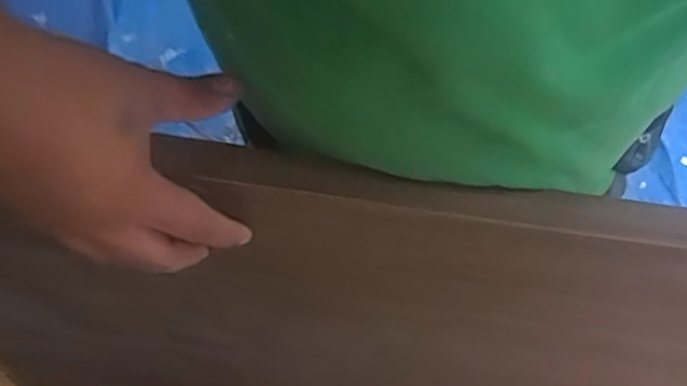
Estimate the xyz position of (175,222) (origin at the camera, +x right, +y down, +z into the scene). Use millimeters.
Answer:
(-85, 18, 350)

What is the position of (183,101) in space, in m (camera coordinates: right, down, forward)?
(-0.077, -0.043, 0.349)

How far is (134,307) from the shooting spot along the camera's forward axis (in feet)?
1.628

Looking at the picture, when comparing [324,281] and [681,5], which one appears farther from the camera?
[324,281]

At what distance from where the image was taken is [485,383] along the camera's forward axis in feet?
1.492

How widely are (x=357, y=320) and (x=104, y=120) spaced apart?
0.225 metres

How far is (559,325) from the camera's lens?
396 mm

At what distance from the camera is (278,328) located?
488 millimetres

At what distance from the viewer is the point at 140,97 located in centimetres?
33.3

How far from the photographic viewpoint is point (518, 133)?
0.294 metres

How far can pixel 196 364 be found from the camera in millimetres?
513

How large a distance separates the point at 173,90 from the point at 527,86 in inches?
7.01

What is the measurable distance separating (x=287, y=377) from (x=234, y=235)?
0.179 meters

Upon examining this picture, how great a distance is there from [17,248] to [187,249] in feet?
0.511

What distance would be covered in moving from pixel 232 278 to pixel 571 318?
231 mm

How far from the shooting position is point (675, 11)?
0.258 metres

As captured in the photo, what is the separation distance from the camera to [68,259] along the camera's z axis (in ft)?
1.524

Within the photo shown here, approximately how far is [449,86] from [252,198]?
5.77 inches

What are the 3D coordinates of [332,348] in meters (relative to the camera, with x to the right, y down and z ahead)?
(-0.007, 0.122, 0.489)
